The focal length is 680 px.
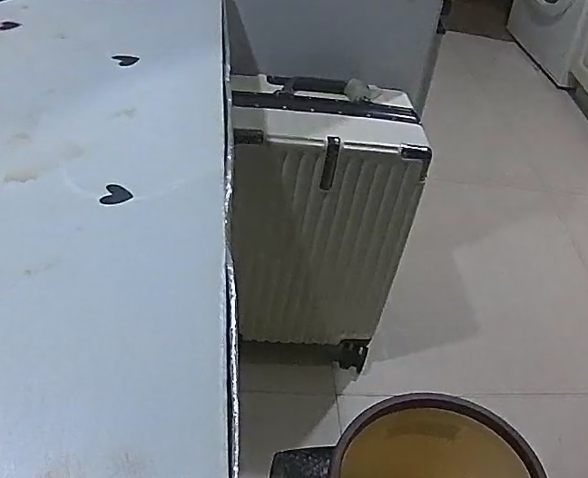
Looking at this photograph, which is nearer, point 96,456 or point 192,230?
point 96,456

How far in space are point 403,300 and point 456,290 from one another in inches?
6.23

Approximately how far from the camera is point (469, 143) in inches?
87.53

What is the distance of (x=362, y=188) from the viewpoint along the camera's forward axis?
1121mm

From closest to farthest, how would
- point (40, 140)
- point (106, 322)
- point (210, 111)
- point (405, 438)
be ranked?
point (106, 322)
point (40, 140)
point (210, 111)
point (405, 438)

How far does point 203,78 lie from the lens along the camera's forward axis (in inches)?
28.59

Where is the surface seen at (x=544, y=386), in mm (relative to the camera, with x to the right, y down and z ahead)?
(582, 322, 1456)

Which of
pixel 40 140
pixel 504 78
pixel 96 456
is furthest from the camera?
pixel 504 78

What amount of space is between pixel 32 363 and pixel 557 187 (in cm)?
200.9

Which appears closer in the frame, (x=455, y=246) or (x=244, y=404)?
(x=244, y=404)

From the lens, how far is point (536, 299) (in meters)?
1.675

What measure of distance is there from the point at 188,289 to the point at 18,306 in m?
0.122

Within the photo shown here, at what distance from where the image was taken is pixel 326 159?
108.0 centimetres

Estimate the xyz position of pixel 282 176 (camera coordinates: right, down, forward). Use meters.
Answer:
(-0.017, -0.102, 1.098)

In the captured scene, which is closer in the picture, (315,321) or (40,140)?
(40,140)

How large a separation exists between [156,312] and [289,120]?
27.11 inches

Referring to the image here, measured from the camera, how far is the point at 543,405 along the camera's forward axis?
1415mm

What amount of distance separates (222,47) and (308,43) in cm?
43.0

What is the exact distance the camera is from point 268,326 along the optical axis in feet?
4.383

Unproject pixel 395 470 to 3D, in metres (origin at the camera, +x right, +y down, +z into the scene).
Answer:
(0.128, 0.279, 0.790)

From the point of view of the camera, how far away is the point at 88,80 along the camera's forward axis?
701mm

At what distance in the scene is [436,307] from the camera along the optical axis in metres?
1.597

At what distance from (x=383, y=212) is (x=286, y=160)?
200 millimetres
